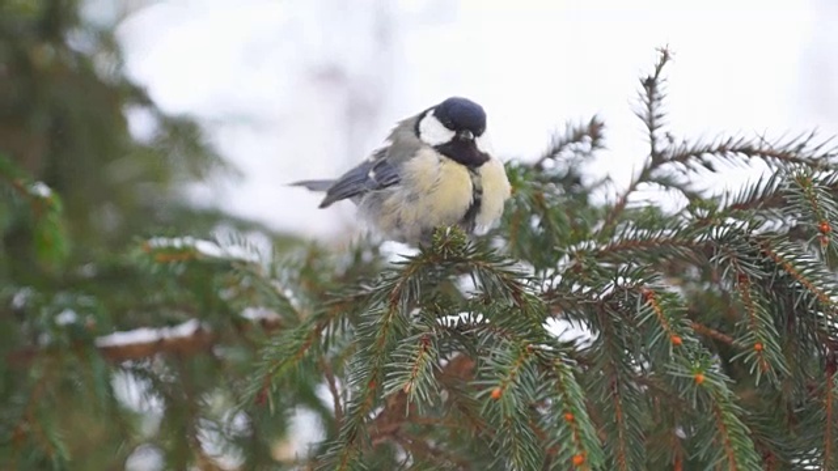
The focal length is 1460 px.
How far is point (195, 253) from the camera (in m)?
0.801
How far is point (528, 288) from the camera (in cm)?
61.6
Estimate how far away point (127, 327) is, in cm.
83.7
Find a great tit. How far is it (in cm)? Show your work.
Position in the image: (426, 175)
Edges: (321, 207), (494, 157)
Size in pixels = √((494 − 321)² + (207 − 157)²) = 180 px
Physical size ≈ 10.0 cm
Depth = focal length × physical size / size in pixels = 1460 × 10.0 / 180 = 81.1 cm
